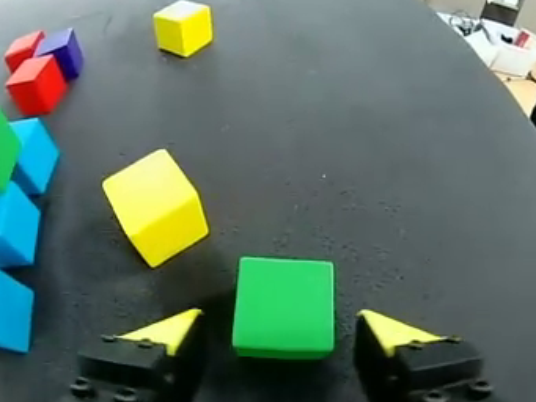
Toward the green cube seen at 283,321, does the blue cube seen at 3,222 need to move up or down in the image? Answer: down
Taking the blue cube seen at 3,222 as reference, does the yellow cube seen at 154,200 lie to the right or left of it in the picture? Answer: right
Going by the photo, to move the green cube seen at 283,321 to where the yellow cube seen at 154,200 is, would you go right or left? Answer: left
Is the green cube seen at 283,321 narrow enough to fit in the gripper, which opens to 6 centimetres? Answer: Yes
